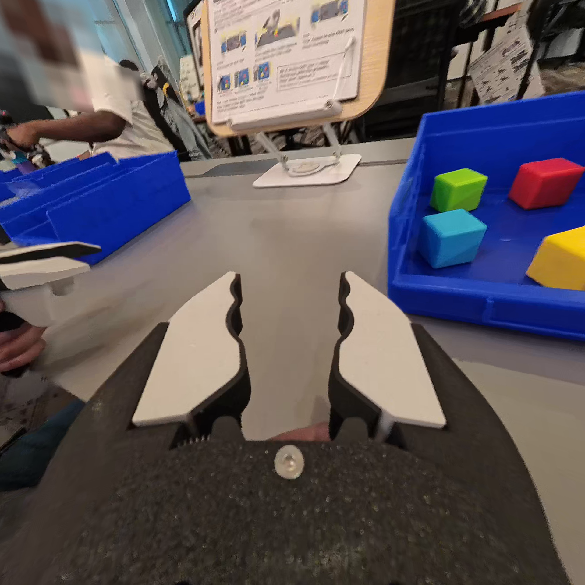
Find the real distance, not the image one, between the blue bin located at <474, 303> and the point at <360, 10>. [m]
approximately 0.452 metres
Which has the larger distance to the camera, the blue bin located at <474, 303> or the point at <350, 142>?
the point at <350, 142>
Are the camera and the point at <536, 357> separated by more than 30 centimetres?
no
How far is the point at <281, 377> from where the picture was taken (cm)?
approximately 20.6 centimetres
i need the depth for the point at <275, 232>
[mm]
approximately 392 millimetres
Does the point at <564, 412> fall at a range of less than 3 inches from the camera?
no
